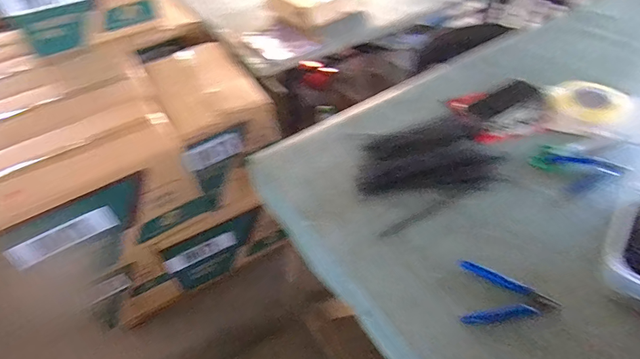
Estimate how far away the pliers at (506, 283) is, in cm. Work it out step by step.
Edges: (459, 262), (557, 307)
True size across the line of sight: about 13.6 cm
Apparent size = sqrt((557 - 459)^2 + (307 - 262)^2) = 108 px
Focal length: about 380 px
Depth = focal length * true size / apparent size = 380 * 13.6 / 108 = 47.9 cm
